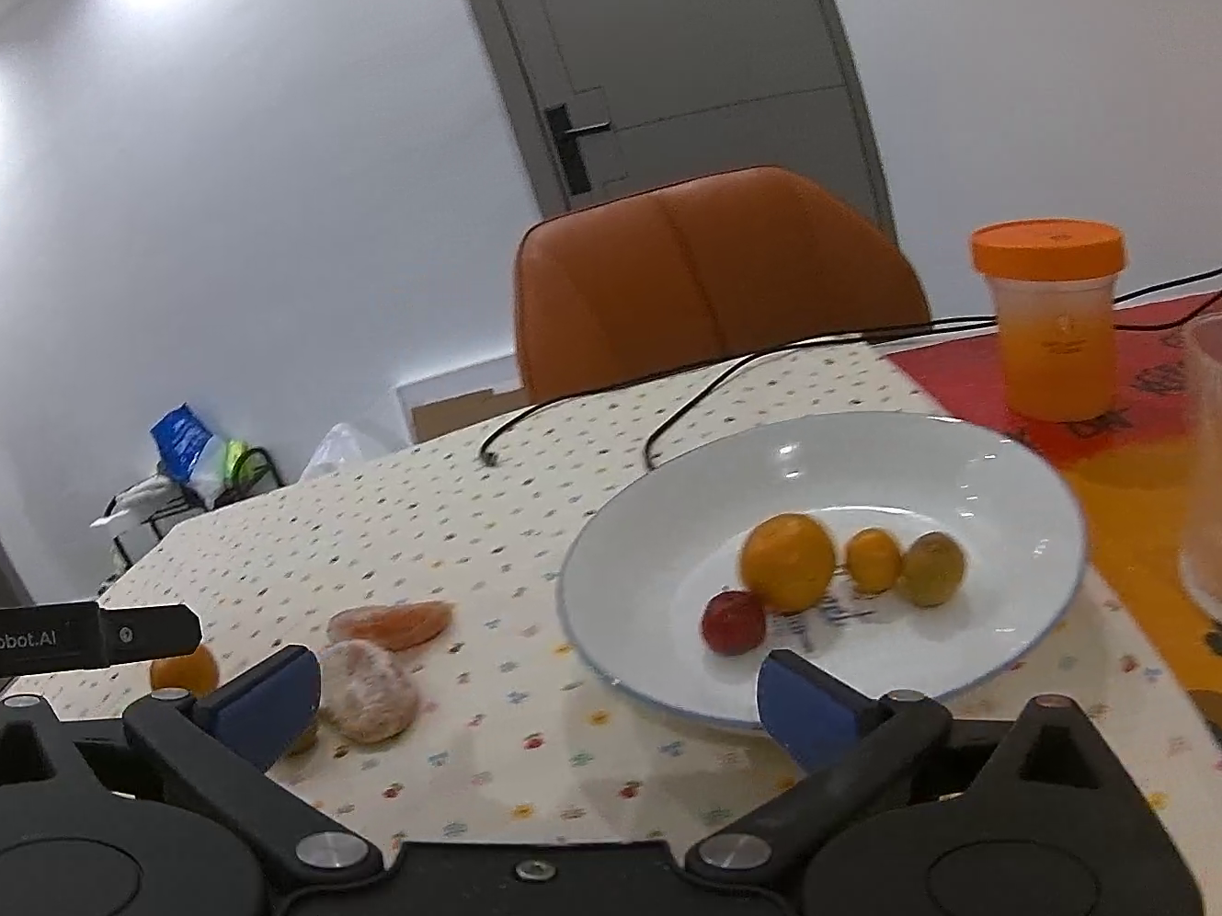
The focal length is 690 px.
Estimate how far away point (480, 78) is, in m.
1.503
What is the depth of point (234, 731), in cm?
9.5
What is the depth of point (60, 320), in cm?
189.8
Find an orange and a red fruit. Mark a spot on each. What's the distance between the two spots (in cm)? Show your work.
Orange: pixel (788, 560), depth: about 24.3 cm
Red fruit: pixel (733, 623), depth: about 23.9 cm
Gap across the image: about 3.1 cm
Depth gap = 24.3 - 23.9 = 0.4 cm
Total distance = sqrt(gap across the image^2 + depth gap^2) = sqrt(3.1^2 + 0.4^2) = 3.1 cm
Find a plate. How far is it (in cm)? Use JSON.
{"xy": [701, 489], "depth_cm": 32.6}
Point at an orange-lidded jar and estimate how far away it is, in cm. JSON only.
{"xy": [1055, 319], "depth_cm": 29.1}
